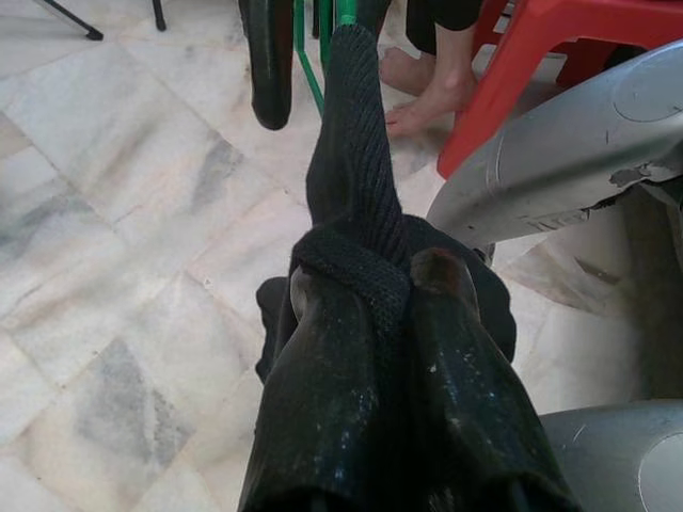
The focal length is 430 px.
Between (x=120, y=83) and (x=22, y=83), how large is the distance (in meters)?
0.226

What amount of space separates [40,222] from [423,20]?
89.1 cm

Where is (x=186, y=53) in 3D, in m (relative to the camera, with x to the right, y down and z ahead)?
(-0.383, -0.514, 1.048)

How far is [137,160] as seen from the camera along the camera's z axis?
0.938 m

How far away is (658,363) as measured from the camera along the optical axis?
0.875 metres

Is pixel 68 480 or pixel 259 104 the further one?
pixel 68 480

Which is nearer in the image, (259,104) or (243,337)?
(259,104)

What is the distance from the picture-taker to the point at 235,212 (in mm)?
900

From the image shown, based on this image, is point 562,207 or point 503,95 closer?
point 562,207

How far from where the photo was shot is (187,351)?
79.9 cm

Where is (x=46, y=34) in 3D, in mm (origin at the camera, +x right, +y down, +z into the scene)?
(-733, -564, 1051)

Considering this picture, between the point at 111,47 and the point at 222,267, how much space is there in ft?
2.179

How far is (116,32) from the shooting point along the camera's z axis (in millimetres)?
1062

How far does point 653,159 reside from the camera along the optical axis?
25.3 centimetres

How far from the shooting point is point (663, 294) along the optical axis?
924 mm

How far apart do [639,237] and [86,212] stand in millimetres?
1230

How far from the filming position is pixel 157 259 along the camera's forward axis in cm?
86.0
